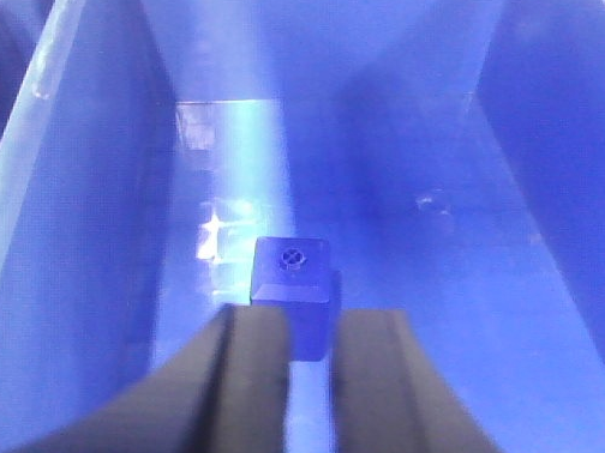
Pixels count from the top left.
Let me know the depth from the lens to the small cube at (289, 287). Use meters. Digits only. 0.329
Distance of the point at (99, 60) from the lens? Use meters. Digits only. 0.371
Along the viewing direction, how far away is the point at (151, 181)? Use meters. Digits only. 0.480
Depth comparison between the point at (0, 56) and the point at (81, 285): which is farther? point at (0, 56)
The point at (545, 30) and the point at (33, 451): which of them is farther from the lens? point at (545, 30)
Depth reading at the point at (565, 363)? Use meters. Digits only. 0.379
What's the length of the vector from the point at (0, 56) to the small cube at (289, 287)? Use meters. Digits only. 0.230
